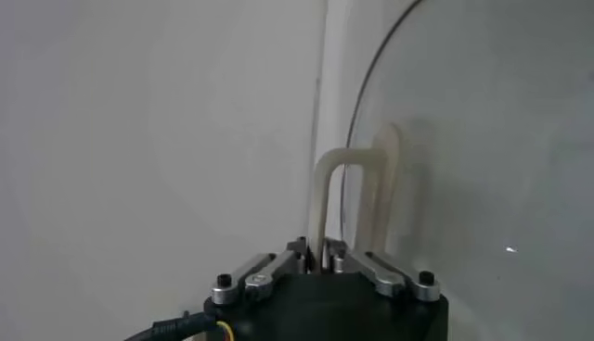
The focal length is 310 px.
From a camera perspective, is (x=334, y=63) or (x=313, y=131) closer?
(x=334, y=63)

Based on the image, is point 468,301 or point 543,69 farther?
point 468,301

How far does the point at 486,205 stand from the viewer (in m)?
0.139

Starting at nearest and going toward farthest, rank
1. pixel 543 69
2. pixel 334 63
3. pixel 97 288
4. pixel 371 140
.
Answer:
1. pixel 543 69
2. pixel 371 140
3. pixel 334 63
4. pixel 97 288

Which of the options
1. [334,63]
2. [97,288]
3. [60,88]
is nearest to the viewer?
[334,63]

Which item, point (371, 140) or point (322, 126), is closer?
point (371, 140)

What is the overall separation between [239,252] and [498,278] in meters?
0.483

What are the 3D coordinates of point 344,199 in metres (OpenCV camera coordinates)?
(0.051, 0.030, 0.348)

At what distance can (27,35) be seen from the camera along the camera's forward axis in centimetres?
42.3

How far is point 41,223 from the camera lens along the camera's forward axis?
50.2cm

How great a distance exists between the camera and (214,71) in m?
0.473

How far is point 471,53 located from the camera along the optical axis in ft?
0.494

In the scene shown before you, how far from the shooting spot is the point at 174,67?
46.2cm

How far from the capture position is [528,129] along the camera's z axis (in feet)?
0.390

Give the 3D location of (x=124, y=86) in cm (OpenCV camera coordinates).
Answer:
(-26.7, -13.2, 46.0)

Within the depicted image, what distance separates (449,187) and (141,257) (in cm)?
54.4

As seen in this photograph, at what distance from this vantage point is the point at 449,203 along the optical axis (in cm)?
16.4

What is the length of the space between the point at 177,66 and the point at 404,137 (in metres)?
0.377

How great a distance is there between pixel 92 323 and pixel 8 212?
0.806 feet

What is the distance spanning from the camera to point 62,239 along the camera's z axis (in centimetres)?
51.4

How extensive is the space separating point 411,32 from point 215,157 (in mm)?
378

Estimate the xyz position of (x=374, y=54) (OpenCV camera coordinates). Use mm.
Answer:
(68, -109, 276)

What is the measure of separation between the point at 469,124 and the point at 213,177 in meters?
0.435
